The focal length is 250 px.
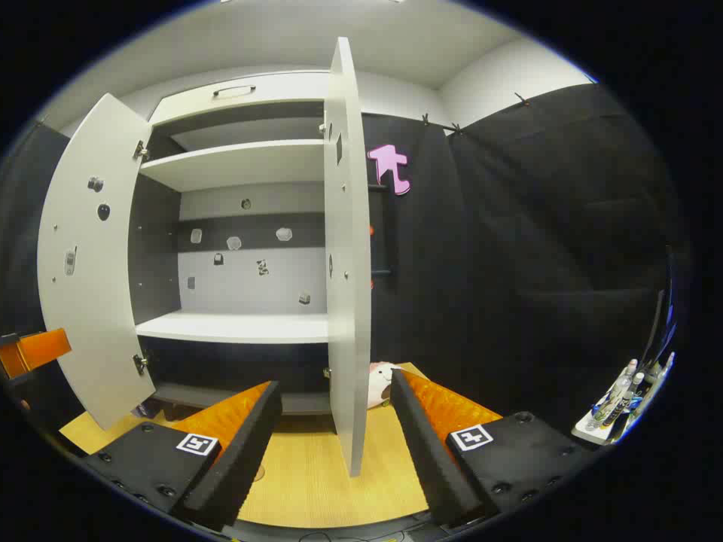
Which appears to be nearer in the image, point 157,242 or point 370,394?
point 157,242

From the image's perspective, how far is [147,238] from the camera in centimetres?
42.1

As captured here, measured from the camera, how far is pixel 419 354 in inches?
39.93

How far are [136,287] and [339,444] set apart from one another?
67.6 cm

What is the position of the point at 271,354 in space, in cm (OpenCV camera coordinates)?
(-29.5, 31.8, 71.7)

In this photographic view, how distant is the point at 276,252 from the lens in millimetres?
704

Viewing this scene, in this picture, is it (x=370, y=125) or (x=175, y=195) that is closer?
(x=175, y=195)

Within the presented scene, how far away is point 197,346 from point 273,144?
754mm

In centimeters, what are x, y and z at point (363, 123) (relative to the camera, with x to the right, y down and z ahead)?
(3.8, -81.4, 96.6)

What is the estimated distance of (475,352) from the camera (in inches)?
39.87

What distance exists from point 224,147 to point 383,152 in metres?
0.765

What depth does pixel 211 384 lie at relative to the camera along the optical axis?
49.3 centimetres

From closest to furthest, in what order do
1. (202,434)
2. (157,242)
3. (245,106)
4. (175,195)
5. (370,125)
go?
(202,434), (245,106), (157,242), (175,195), (370,125)

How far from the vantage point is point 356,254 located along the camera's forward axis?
204 millimetres

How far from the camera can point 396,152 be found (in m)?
0.995

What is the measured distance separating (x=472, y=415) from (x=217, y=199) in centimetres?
84.3

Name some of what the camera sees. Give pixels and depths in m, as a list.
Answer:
- pale plush toy (381, 380): 0.669 m

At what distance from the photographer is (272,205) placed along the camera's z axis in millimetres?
696
